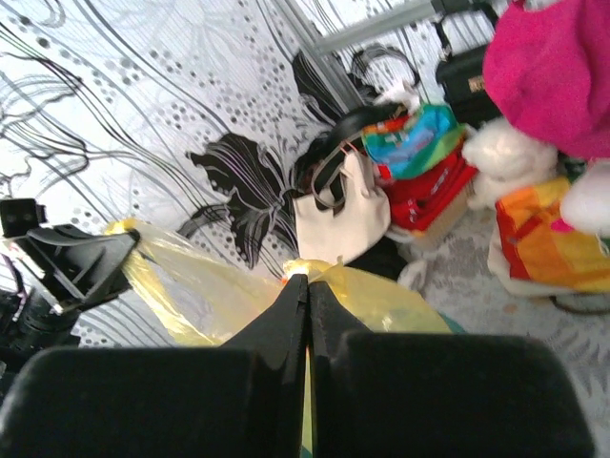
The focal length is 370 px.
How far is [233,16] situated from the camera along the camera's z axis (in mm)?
804

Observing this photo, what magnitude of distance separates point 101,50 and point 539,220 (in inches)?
33.71

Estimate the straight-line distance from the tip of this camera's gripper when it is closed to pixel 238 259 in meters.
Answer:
0.806

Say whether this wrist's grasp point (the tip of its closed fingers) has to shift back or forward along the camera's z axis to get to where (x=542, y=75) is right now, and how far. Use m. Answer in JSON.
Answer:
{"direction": "forward", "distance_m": 0.293}

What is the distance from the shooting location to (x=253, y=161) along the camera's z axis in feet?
2.964

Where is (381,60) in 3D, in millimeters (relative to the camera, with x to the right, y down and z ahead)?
(168, -388, 824)

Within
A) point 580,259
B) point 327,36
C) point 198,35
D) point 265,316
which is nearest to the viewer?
point 265,316

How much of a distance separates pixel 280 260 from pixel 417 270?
0.382m

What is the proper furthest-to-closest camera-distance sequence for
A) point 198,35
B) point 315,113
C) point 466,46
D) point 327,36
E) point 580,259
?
point 315,113 > point 327,36 > point 198,35 > point 466,46 > point 580,259

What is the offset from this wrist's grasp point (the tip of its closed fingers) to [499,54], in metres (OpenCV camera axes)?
(0.250, -0.250, 0.323)

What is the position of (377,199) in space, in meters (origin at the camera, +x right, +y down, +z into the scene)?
(0.147, -0.071, 0.765)

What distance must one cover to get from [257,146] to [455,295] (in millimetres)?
557

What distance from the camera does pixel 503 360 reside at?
0.032 meters

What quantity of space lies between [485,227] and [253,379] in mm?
832

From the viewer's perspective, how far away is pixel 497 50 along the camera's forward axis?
1.558ft

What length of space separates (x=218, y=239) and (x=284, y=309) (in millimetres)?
820

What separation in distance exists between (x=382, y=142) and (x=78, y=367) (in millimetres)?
834

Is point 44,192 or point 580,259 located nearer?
point 580,259

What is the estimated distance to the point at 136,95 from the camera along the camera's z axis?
0.733 metres

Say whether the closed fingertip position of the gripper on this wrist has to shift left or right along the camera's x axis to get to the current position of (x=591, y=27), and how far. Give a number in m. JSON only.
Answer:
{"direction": "right", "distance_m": 0.313}

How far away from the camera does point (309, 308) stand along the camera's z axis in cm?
10.5

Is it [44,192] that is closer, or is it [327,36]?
[44,192]

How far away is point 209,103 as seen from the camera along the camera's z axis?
2.674 ft

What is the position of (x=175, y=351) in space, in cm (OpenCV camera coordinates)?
(-1.2, 1.0, 3.3)

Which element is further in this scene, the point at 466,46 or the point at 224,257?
the point at 224,257

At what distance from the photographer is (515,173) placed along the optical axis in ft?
2.107

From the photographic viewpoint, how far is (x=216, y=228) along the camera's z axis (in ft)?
2.915
